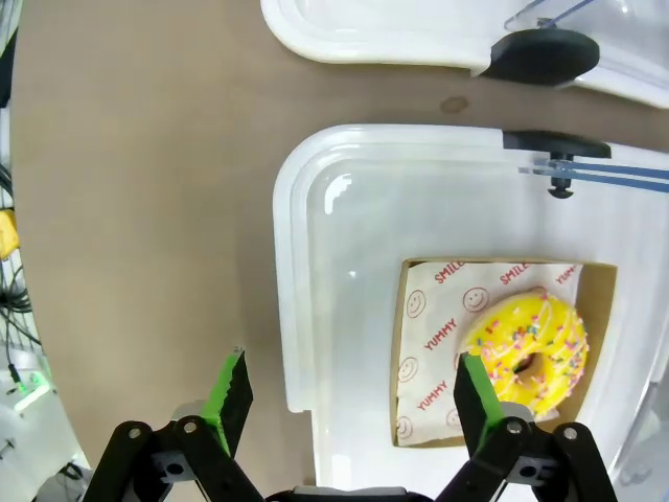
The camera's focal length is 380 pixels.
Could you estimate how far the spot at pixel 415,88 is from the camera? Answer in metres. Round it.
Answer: about 0.21 m
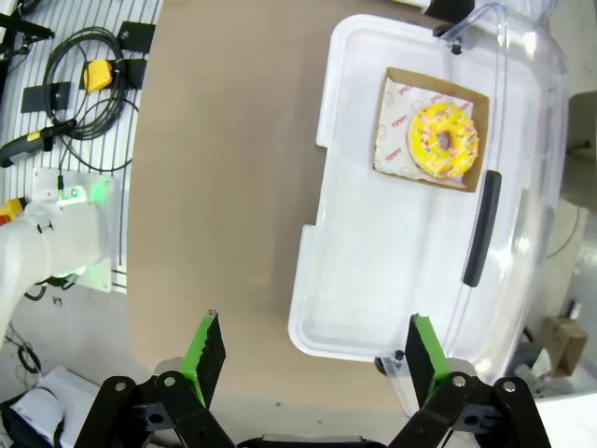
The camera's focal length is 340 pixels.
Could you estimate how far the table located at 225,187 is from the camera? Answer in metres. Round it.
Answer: about 0.43 m
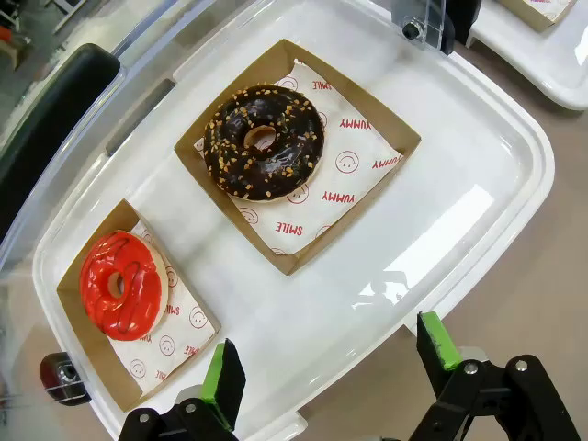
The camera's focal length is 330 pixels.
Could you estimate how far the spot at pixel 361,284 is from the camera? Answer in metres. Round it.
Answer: about 0.24 m
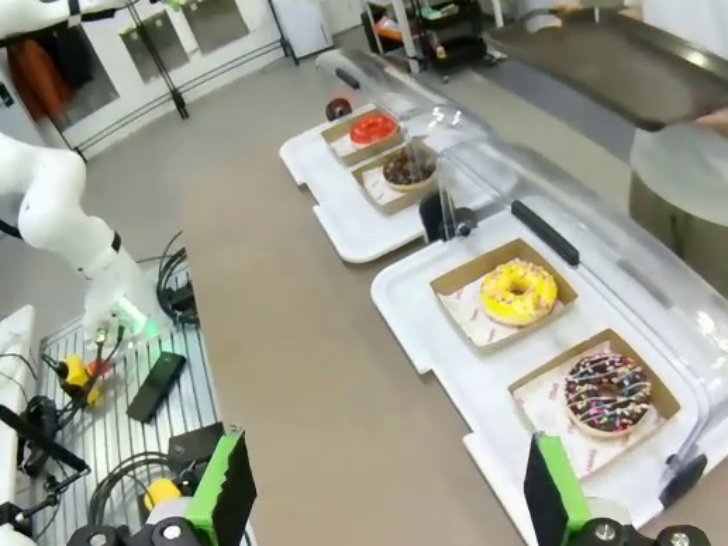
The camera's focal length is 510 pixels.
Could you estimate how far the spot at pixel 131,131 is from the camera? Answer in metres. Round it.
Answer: about 4.01 m
